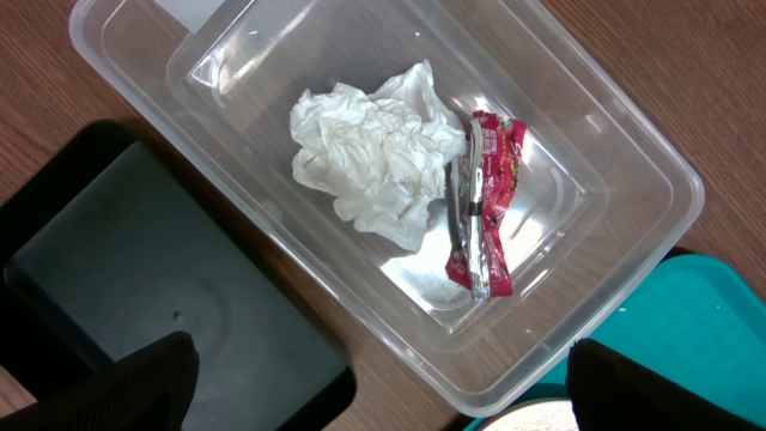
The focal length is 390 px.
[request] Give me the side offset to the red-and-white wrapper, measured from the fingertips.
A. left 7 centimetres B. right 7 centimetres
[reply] B
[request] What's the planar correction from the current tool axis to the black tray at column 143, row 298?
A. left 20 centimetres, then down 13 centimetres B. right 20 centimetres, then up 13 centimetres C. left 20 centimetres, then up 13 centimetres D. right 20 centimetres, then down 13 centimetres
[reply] A
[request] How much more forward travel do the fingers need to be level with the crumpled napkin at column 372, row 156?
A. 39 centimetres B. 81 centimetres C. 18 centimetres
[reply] C
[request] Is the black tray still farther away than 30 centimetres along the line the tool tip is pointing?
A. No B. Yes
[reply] A
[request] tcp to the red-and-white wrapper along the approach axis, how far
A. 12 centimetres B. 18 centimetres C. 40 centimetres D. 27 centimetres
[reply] B
